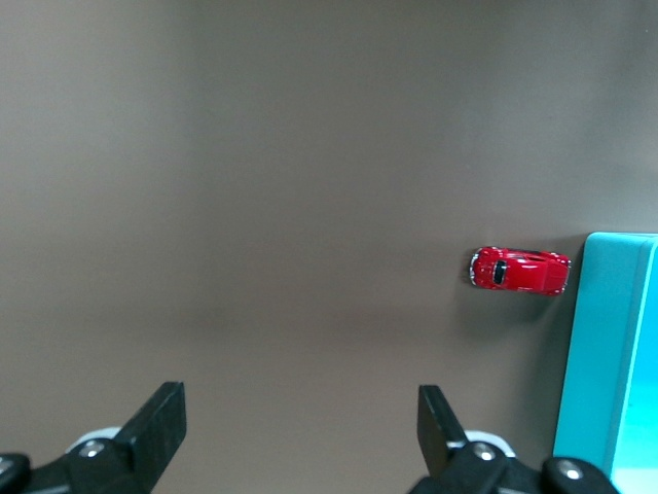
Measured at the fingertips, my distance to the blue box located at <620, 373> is twenty-nine centimetres.
